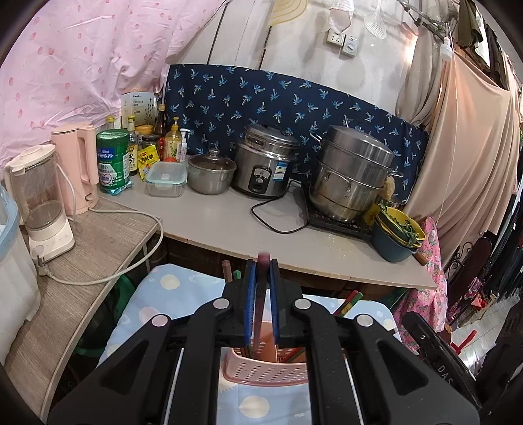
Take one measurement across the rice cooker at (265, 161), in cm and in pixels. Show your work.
Real size ≈ 22.4 cm
Endpoints: (236, 152), (291, 170)
Size in pixels = √((291 − 236)² + (170 − 152)²) = 58 px
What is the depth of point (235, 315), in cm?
7.2
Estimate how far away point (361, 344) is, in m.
0.051
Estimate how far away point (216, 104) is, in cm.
88.2
